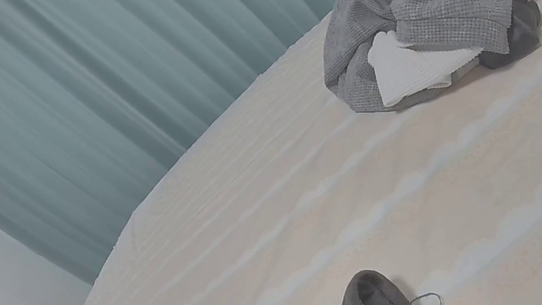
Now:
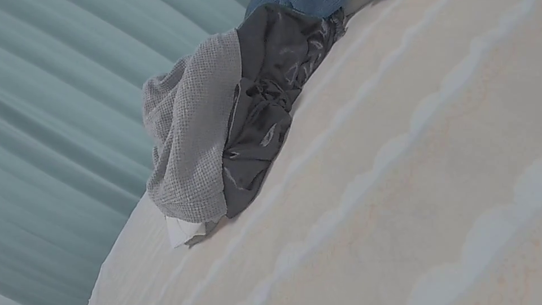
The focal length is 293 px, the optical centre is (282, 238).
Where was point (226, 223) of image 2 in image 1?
[486, 74]
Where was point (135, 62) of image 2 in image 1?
[212, 6]
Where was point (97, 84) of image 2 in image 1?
[167, 22]
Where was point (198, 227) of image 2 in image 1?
[461, 65]
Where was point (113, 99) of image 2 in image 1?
[180, 40]
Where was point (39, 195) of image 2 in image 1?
[76, 133]
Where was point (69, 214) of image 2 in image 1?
[104, 158]
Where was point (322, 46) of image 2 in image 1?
out of view
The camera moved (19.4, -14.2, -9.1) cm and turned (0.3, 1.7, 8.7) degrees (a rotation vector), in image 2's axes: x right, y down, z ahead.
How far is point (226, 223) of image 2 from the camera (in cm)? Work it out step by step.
Match in image 1: (486, 74)
Lens distortion: too large to triangulate
Depth by eye ≈ 28.4 cm
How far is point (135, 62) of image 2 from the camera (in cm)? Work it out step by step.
Match in image 1: (212, 6)
Lens distortion: too large to triangulate
Depth by eye ≈ 117.2 cm
